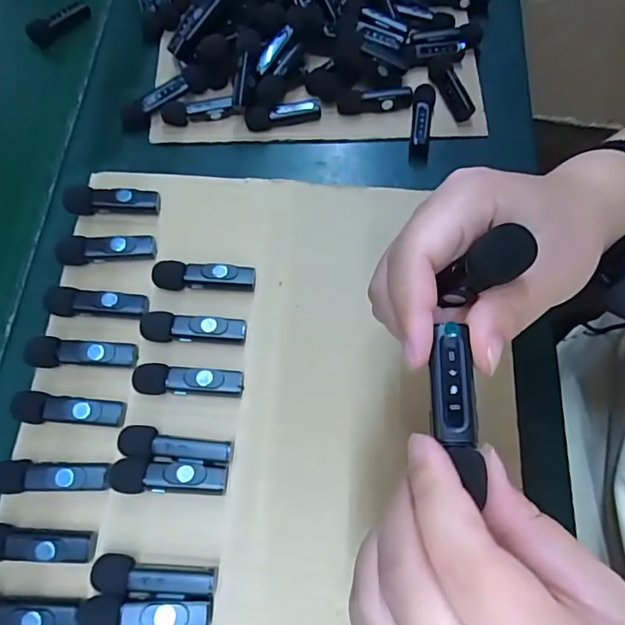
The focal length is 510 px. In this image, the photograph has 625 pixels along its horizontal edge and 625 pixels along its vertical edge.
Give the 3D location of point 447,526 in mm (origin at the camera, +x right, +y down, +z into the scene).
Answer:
(39, 61, 145)

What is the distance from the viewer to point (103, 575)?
0.873ft

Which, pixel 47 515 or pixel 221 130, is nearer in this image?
pixel 47 515

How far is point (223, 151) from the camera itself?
44.1 centimetres

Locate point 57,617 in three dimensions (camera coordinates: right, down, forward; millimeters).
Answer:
(-132, 157, 257)

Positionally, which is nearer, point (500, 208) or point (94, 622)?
point (500, 208)

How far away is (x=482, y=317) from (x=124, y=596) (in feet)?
0.751

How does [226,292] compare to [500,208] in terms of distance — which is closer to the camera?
[500,208]

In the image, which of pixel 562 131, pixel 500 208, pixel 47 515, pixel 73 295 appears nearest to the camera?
pixel 500 208

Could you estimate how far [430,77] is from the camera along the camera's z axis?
1.499 ft

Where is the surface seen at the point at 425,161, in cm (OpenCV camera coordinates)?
(9.7, -12.9, 43.7)

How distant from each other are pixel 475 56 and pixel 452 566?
46.0 centimetres

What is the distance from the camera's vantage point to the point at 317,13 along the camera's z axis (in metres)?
0.443

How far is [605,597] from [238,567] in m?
0.190

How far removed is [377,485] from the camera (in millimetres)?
276

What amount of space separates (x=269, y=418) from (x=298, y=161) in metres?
0.233

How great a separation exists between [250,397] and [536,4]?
0.636 m

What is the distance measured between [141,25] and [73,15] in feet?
0.252

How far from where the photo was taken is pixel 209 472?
28.7 centimetres

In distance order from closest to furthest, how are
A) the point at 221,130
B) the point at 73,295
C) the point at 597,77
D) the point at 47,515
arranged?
the point at 47,515 → the point at 73,295 → the point at 221,130 → the point at 597,77

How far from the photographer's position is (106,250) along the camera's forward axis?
335 millimetres

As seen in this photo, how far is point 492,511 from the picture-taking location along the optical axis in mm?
167

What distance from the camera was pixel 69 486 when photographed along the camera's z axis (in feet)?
0.924
